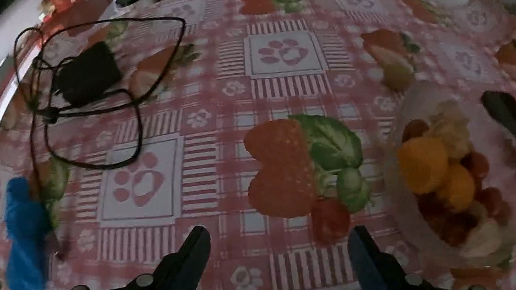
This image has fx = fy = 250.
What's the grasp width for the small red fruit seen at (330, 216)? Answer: 2.4 centimeters
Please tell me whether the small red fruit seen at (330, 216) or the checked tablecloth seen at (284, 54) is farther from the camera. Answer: the checked tablecloth
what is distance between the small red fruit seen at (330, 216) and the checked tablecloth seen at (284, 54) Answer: 15.9 centimeters
